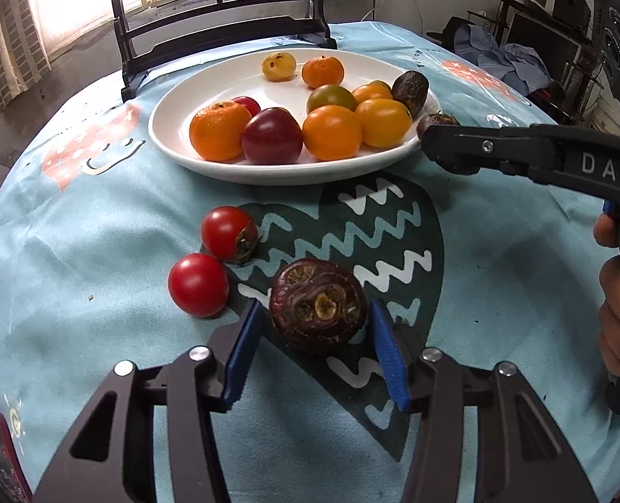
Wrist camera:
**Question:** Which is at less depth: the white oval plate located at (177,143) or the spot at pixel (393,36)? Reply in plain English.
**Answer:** The white oval plate located at (177,143), by the look of it.

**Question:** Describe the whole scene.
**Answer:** A table covered with a light blue patterned cloth holds a white plate of assorted small fruits, with two red tomatoes and a dark brown, wrinkled round item in front of it. Black gripper jaws with blue tips reach in from the bottom on either side of the brown item, and another black tool held by a hand comes in from the right. A dark chair stands behind the table.

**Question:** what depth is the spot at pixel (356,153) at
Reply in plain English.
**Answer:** Close to 6.9 inches.

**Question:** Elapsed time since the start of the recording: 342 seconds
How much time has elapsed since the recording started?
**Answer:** 342 seconds

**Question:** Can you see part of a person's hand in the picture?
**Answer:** Yes, some fingers are visible at the right edge.

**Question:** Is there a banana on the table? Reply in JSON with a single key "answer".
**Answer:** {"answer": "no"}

